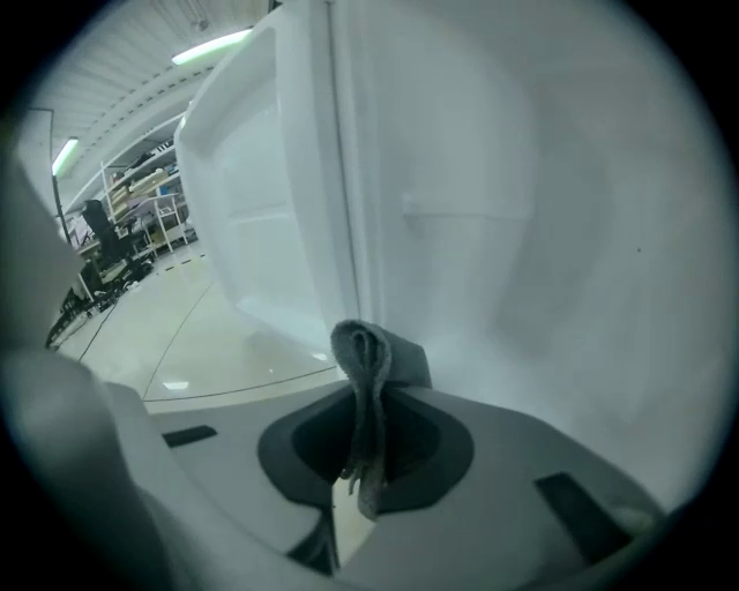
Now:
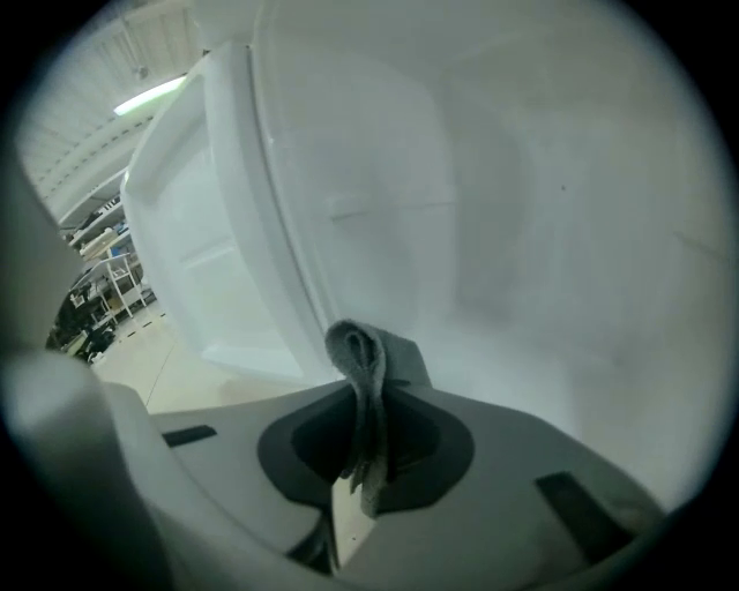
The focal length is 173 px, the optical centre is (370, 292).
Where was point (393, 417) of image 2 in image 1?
on the gripper
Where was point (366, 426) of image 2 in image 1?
on the gripper
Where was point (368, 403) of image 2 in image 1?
on the gripper
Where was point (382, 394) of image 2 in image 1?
on the gripper
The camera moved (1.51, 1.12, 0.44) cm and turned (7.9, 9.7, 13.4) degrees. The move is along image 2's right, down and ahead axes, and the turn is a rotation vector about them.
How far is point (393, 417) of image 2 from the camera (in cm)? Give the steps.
In image 1: it moves with the camera, so can't triangulate
Depth by eye ≈ 8.2 cm
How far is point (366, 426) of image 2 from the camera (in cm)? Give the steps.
In image 1: it moves with the camera, so can't triangulate
Depth by eye ≈ 8.5 cm
